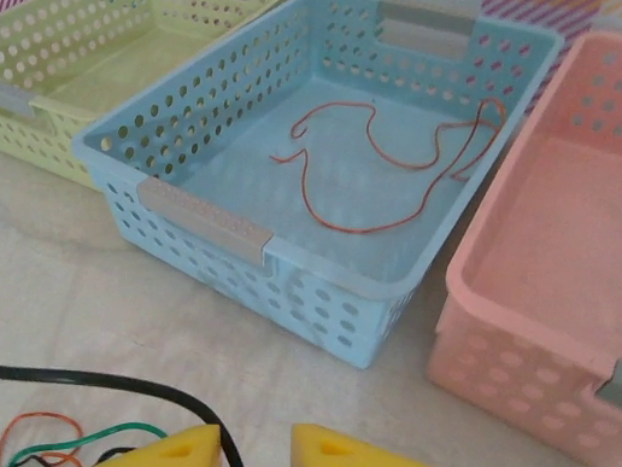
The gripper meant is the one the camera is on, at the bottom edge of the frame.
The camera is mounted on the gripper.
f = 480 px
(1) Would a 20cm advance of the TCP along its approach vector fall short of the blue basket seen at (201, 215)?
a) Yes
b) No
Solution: b) No
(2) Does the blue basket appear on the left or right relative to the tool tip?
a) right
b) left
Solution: b) left
